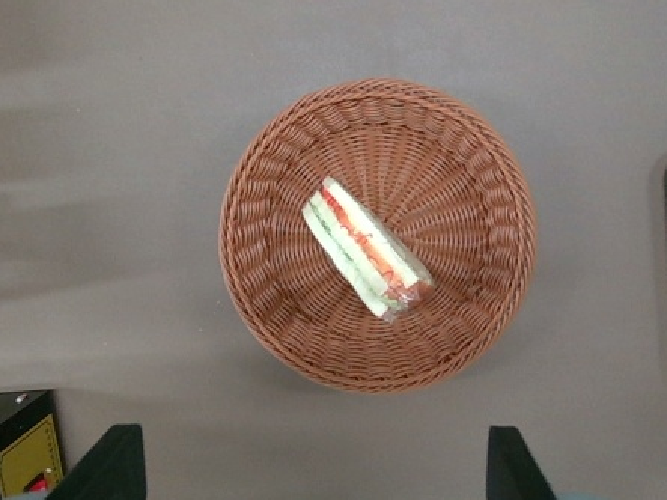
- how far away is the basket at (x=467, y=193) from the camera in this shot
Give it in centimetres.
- Along the camera's viewing axis, the basket at (x=467, y=193) is 56.4 centimetres out.
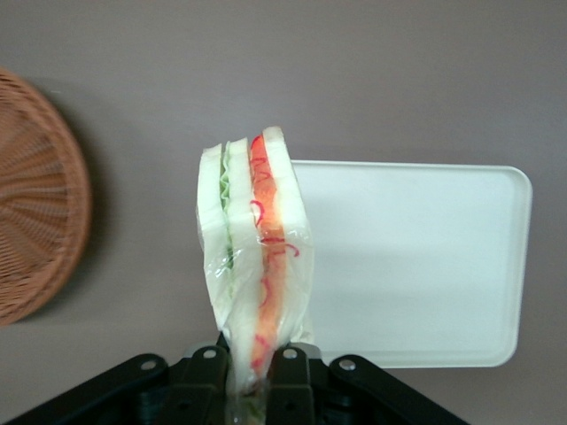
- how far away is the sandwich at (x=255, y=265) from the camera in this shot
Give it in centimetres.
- Along the camera's viewing axis, the sandwich at (x=255, y=265) is 13.8 centimetres out.
